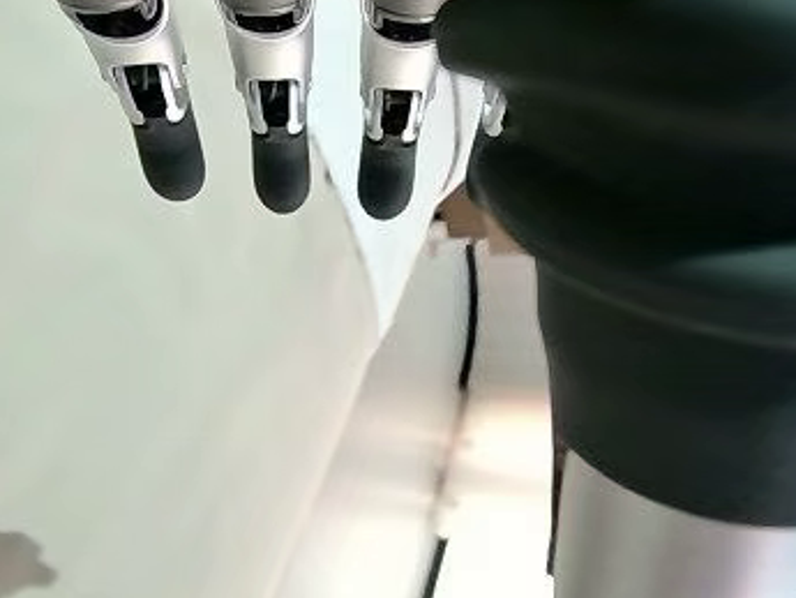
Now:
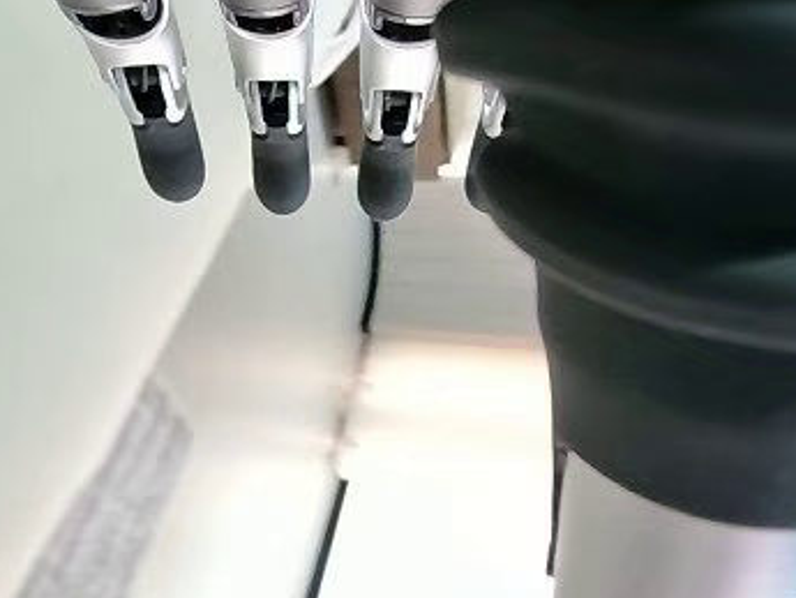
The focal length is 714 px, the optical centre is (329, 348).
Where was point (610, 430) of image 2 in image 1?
on the gripper
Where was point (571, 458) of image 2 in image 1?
on the gripper
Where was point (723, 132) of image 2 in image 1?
on the gripper
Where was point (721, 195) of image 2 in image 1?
on the gripper
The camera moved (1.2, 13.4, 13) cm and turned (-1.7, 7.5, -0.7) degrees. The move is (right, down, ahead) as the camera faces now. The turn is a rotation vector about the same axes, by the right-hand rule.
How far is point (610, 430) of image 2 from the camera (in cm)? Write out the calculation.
Same point in image 1: it moves with the camera, so can't triangulate
Depth: about 6.3 cm
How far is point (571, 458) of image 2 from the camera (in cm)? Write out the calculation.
Same point in image 1: it moves with the camera, so can't triangulate
Depth: about 6.8 cm
